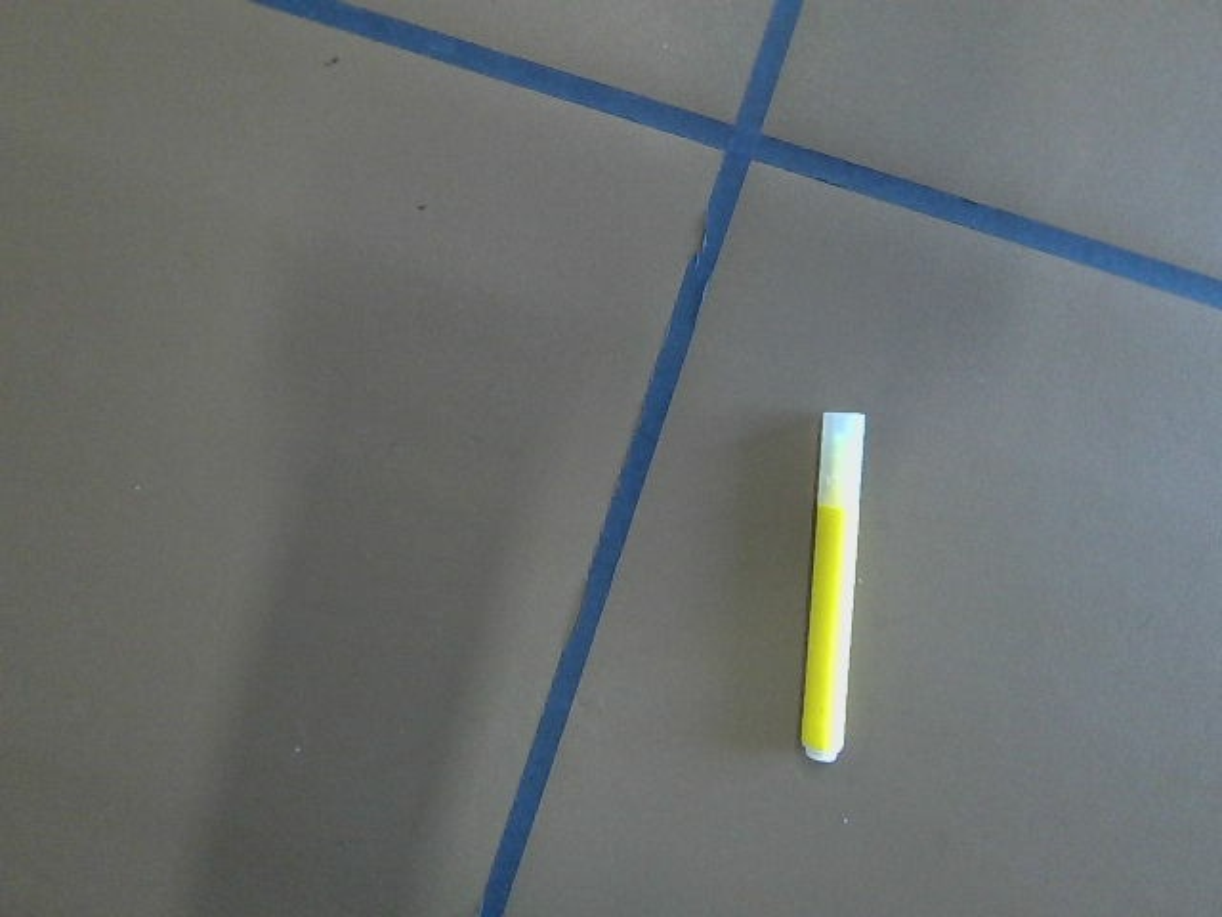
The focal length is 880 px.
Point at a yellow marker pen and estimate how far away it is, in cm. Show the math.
Position in the image: (842, 449)
Endpoints: (821, 761), (844, 412)
Span in the image = √((844 - 821)² + (761 - 412)²) = 350 px
Real span ≈ 13.4 cm
Depth = focal length × real span / span in the image = 880 × 13.4 / 350 = 33.7 cm
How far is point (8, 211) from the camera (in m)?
0.34
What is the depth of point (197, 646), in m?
0.35
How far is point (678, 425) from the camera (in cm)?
34.2
